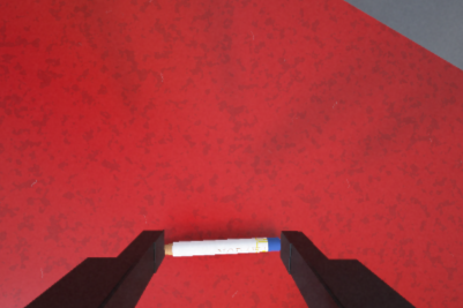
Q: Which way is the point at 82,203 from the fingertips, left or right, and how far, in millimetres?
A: left 111
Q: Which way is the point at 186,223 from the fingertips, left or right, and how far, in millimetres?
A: left 29
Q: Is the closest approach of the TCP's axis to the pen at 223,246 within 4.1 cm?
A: yes
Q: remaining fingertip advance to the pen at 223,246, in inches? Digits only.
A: 1.9
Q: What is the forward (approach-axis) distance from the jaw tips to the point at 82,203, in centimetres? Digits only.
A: 5.8
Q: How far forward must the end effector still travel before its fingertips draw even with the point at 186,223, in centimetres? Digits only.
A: 6.0
